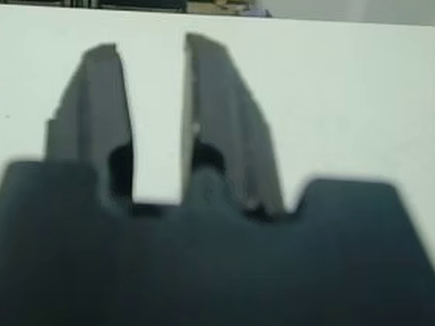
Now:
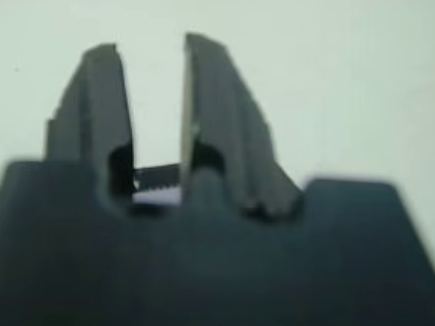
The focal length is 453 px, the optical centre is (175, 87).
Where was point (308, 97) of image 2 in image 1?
[296, 148]
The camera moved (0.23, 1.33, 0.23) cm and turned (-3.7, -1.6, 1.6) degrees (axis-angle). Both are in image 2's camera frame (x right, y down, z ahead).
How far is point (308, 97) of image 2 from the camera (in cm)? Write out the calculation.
In image 1: (296, 148)
Lens distortion: small
Corrected for the turn = (296, 148) rotated by (3.7, 1.6, -1.6) degrees = (310, 115)
Shift in y = 115 - 97 = 18 px
Pixels from centre = 115 - 87 = 28 px
Depth = (focal length * move down - pixels from centre * move ahead) / shift = (453 * 1.33 - 28 * 0.23) / 18 = (602.49 - 6.44) / 18 = 596.05 / 18 = 33.1 cm
